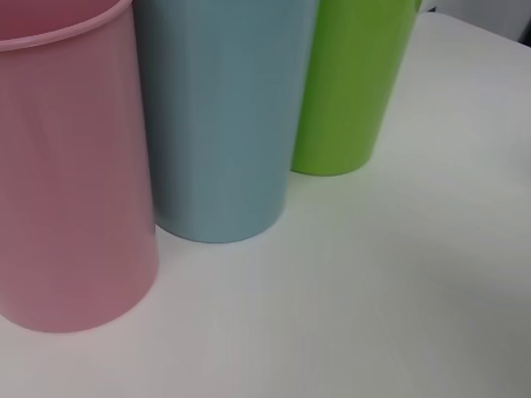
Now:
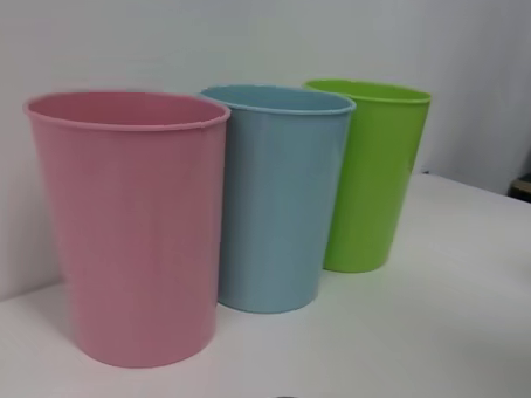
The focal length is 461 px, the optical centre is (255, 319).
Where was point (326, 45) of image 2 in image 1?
out of view
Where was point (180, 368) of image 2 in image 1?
[115, 328]
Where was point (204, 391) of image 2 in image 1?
[142, 360]
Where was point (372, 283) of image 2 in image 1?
[350, 190]
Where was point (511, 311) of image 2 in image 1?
[510, 227]
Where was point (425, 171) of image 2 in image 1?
[432, 8]
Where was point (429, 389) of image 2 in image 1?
[404, 345]
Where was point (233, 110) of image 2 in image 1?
out of view
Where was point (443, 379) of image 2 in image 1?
[421, 330]
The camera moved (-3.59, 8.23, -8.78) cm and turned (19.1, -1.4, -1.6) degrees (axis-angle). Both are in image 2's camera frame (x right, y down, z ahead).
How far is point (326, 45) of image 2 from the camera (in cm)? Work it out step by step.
In image 1: out of view, so can't triangulate
Estimated depth ≈ 69.0 cm
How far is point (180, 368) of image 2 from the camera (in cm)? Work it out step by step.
In image 1: (115, 328)
Lens distortion: small
With the camera's turn undone = (115, 328) rotated by (-19.1, 1.4, 1.6) degrees = (116, 484)
Shift in y = 484 - 368 = 116 px
Pixels from centre = 484 - 319 = 165 px
Depth = (focal length × move down - pixels from centre × move ahead) / shift = (461 × 8.23 - 165 × (-8.78)) / 116 = (3794.03 - (-1448.7)) / 116 = 5242.73 / 116 = 45.2 cm
